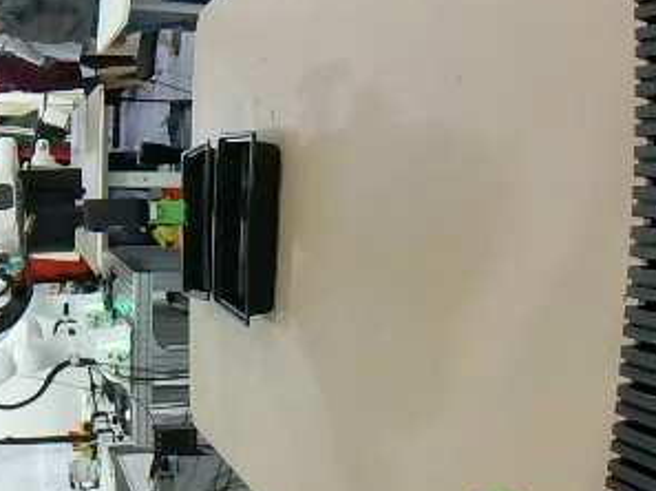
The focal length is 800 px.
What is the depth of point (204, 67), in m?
1.04
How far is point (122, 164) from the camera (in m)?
3.62
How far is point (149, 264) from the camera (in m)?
2.84
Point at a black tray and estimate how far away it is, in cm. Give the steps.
Pixel: (248, 162)
Edges: (246, 133), (246, 321)
Apparent span = 321 − 133 = 188 px
True span ≈ 19.3 cm
Distance from the camera = focal length × true span / apparent span = 800 × 19.3 / 188 = 82.1 cm
